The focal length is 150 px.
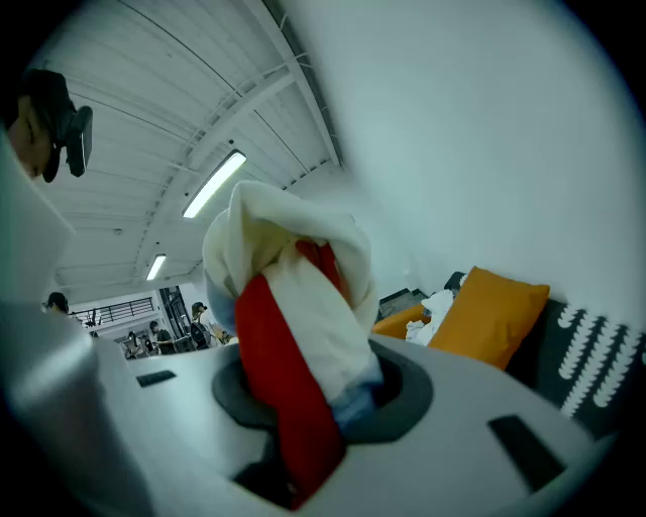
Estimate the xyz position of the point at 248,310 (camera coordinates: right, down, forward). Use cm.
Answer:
(-3.5, 2.5, 6.3)

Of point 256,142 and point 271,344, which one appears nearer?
point 271,344

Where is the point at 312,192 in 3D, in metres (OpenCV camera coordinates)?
(-0.213, -1.085, 2.404)

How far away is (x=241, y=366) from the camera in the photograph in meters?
0.061

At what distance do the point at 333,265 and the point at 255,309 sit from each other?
43 millimetres

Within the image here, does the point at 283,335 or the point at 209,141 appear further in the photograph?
the point at 209,141

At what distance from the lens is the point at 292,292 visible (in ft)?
0.222

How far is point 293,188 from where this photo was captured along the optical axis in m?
2.519

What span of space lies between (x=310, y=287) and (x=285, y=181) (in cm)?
319.0

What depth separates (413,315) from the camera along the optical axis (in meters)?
0.713

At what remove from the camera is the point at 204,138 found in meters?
1.271

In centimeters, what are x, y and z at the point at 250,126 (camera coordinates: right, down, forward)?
(-99.1, -174.3, 152.2)

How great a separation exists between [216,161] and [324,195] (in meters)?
1.742

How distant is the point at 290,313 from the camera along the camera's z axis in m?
0.064

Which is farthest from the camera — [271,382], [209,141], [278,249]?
[209,141]

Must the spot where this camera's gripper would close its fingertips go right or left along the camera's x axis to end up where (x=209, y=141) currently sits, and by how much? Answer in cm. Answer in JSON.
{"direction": "left", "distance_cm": 146.1}

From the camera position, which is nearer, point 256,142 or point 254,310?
point 254,310

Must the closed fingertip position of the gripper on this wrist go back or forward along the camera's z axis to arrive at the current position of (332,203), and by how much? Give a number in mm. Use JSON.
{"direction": "forward", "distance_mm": 2183}

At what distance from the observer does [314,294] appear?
6.6cm

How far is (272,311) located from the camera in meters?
0.064

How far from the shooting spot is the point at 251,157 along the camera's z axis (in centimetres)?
205.3

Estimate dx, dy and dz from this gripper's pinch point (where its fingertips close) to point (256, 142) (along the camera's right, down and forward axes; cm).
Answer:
(-102.2, -177.9, 173.9)

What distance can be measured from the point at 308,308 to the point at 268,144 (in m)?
2.819

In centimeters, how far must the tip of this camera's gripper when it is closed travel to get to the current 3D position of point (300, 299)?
5.3

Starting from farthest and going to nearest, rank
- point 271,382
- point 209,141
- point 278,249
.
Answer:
point 209,141
point 278,249
point 271,382
